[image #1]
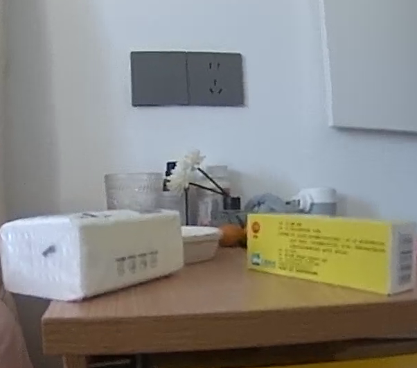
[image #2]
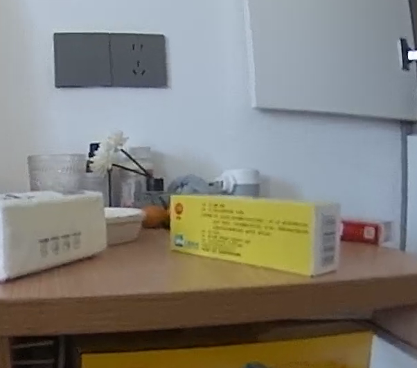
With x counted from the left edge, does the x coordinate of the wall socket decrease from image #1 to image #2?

Yes.

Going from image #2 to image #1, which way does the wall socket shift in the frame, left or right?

Right.

